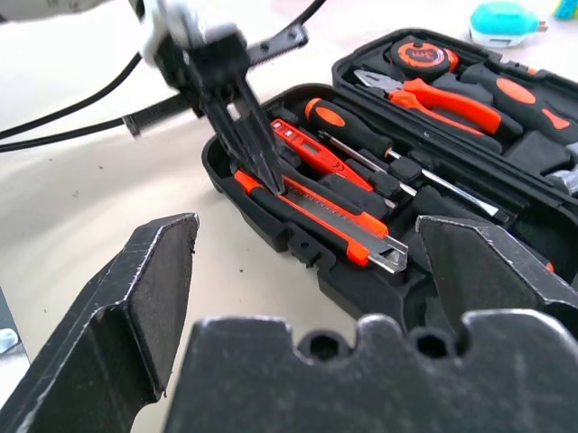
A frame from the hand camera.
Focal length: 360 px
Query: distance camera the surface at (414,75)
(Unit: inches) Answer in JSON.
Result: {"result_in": 12.9}
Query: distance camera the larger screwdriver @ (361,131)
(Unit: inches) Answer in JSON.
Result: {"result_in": 11.0}
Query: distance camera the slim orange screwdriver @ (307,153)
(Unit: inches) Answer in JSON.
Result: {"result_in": 10.6}
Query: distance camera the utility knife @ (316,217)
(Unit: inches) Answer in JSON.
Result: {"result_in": 9.0}
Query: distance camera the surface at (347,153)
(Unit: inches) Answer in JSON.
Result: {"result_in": 10.9}
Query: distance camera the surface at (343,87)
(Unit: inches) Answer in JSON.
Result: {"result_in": 12.4}
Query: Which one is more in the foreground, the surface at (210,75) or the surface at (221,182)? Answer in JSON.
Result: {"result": "surface at (210,75)"}
